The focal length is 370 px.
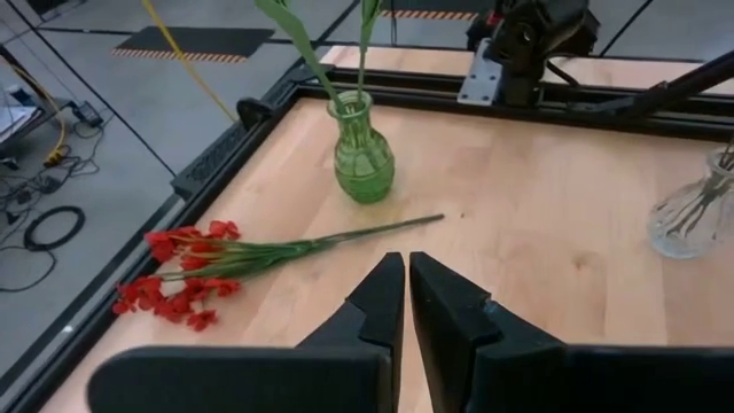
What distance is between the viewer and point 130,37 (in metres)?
3.434

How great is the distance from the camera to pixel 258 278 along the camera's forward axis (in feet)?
1.403

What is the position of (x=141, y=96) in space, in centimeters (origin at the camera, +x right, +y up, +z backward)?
(-163.6, 81.1, -263.7)

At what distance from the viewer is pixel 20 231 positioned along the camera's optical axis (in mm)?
1917

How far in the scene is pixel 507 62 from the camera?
1.579 ft

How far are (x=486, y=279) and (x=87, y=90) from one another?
3.497m

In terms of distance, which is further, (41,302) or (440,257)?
(41,302)

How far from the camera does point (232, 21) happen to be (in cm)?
331.2

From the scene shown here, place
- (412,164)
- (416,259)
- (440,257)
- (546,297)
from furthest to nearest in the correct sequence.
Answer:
(412,164) → (440,257) → (546,297) → (416,259)

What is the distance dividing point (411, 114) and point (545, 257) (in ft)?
1.003

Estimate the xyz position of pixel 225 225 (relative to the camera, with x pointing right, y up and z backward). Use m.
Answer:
(-0.183, -0.019, -0.469)

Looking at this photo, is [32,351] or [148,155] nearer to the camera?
[32,351]

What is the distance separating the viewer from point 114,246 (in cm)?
175.2

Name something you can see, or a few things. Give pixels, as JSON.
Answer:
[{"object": "clear vase", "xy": [694, 218]}]

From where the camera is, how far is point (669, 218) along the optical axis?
0.355 metres

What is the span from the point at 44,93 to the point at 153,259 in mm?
2945

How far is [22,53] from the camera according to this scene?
3176mm

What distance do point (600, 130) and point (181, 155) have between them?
2.131 meters
